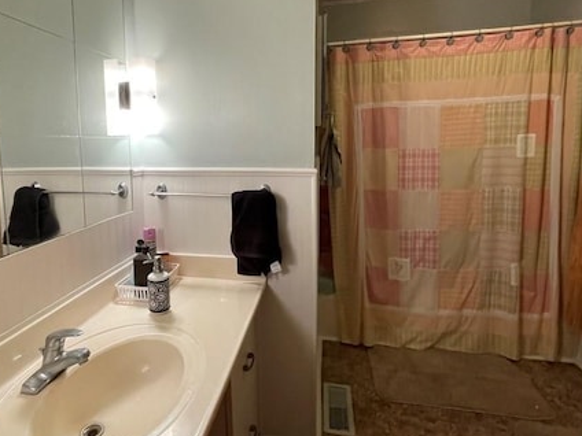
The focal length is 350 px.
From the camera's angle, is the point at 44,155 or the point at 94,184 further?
the point at 94,184

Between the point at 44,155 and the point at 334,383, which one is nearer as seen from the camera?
the point at 44,155

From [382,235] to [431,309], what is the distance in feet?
1.81

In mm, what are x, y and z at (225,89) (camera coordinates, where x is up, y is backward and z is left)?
(521, -1349, 270)

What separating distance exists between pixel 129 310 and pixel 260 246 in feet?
1.74

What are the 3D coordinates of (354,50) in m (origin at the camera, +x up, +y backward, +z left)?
(1.03, -2.12, -0.37)

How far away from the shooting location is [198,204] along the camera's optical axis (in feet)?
4.79

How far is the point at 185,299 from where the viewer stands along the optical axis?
4.35 feet

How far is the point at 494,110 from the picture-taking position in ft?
7.06

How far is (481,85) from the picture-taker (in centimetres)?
212

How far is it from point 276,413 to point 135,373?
2.65 ft

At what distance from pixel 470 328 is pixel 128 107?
236 centimetres

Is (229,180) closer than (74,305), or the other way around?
(74,305)

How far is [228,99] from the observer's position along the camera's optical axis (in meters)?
1.36

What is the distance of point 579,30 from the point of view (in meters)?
2.00

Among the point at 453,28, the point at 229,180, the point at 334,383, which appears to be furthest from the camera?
the point at 453,28

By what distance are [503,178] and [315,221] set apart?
55.5 inches

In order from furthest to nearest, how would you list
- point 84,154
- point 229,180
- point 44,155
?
1. point 229,180
2. point 84,154
3. point 44,155

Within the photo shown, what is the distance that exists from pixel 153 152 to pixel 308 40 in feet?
2.57

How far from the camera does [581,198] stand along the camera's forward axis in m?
2.14

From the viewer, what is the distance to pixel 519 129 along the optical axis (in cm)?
216

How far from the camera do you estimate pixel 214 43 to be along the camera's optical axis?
1312 millimetres

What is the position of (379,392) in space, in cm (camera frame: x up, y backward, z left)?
(-91, -208, -44)
